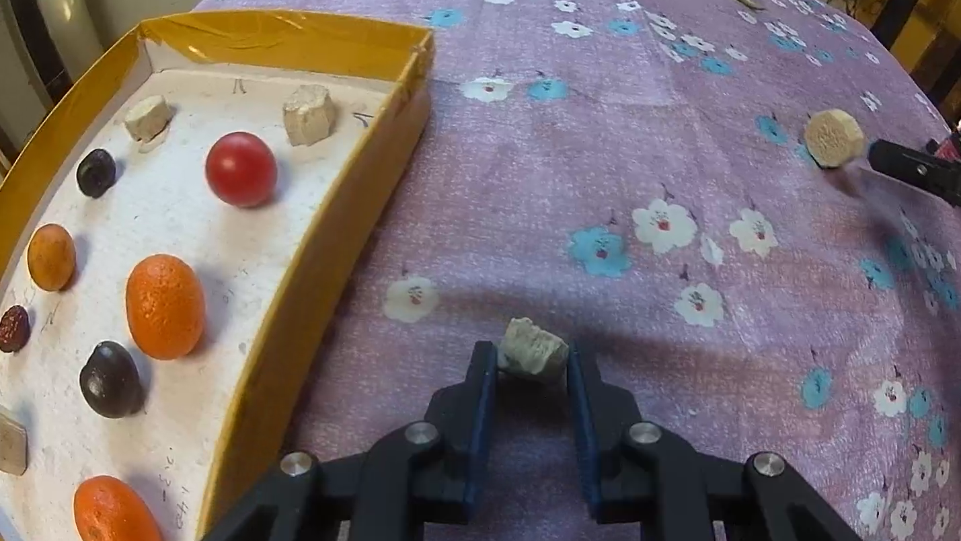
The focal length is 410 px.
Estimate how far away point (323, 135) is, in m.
0.164
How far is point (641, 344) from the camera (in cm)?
13.4
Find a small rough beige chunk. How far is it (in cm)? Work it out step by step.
Pixel: (532, 356)
Edges: (501, 341), (567, 359)
Size in the image = √((567 − 501)² + (359 − 341)²) = 68 px
Real size ≈ 1.9 cm
Depth = focal length × real size / size in the image = 410 × 1.9 / 68 = 11.5 cm
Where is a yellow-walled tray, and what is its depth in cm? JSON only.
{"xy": [376, 214], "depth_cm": 14.0}
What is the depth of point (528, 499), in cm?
10.5
